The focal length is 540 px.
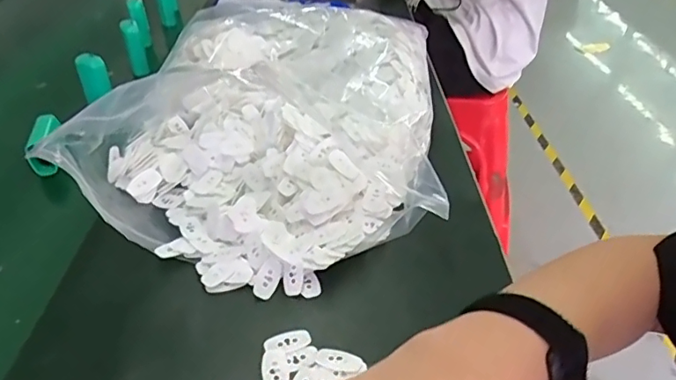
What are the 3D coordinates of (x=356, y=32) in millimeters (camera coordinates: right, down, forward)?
(21, -179, 613)

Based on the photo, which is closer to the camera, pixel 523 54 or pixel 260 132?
pixel 260 132

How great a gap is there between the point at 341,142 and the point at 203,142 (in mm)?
126

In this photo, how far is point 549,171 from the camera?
1.652 m

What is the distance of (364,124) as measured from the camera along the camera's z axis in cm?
49.8

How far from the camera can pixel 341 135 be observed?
496 millimetres

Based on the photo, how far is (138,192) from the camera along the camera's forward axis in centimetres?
49.0

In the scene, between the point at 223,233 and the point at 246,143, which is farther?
the point at 246,143

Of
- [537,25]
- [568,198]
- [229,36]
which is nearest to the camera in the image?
[229,36]

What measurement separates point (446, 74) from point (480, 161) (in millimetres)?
229

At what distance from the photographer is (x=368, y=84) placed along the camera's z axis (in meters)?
0.558

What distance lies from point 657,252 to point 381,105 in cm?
29.8

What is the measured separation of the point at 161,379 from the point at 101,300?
8.4 centimetres

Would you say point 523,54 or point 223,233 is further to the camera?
point 523,54

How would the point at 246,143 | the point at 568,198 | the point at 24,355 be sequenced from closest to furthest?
the point at 24,355 → the point at 246,143 → the point at 568,198

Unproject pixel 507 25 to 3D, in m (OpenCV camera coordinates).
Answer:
(0.339, -0.330, 1.065)

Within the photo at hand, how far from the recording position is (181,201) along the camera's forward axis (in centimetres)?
47.8

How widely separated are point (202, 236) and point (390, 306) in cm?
16.1

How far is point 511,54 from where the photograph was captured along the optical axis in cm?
111.8

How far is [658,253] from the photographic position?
30.5 centimetres

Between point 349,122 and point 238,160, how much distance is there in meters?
0.107

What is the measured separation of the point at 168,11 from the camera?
34.17 inches

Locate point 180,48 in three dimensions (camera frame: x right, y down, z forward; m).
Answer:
(-0.177, -0.160, 0.622)
